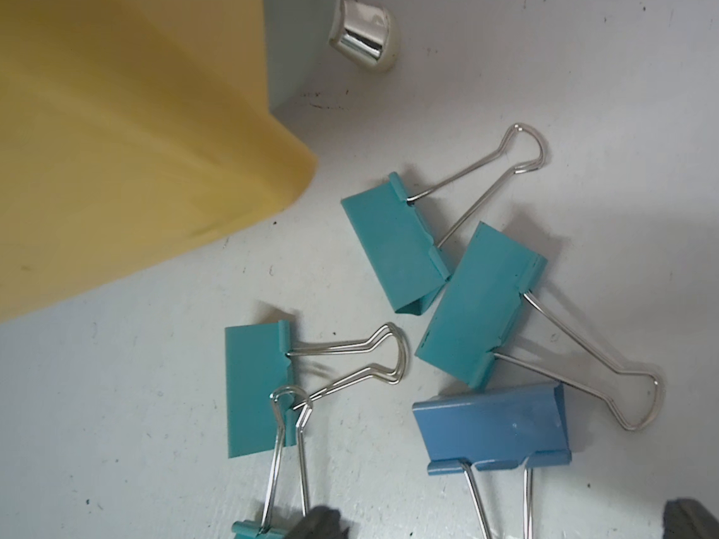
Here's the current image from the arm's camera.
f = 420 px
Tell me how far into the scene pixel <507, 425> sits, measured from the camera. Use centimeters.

13 centimetres.

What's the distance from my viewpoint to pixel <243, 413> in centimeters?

19 centimetres.

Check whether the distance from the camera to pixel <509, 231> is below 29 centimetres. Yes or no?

Yes.

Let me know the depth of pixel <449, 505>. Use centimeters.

15 centimetres.

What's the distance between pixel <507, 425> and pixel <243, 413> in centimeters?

11 centimetres.

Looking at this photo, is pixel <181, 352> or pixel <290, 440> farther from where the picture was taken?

Pixel <181, 352>.

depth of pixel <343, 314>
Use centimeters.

18 centimetres.

